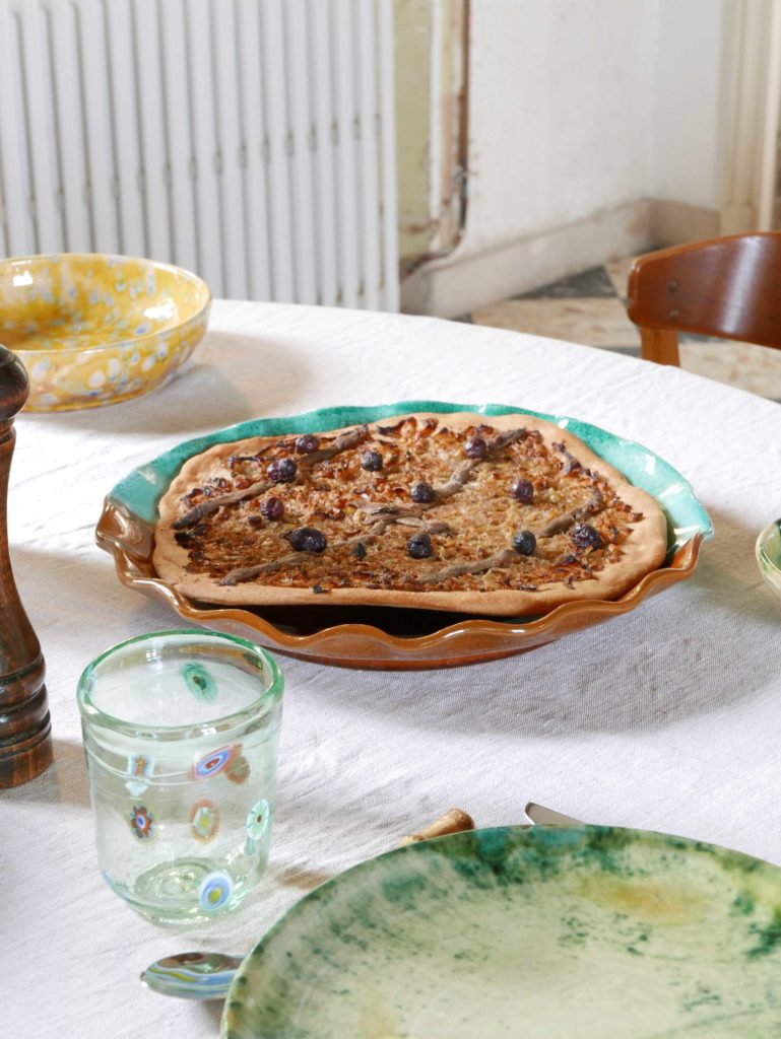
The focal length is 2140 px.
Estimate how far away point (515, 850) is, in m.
0.814
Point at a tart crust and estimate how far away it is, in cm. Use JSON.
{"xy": [398, 516], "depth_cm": 108.7}
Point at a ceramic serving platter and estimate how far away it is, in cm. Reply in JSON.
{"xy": [396, 625], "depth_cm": 100.3}
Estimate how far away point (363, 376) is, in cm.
137.7
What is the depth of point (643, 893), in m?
0.802
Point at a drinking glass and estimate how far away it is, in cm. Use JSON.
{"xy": [182, 768], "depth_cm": 79.8}
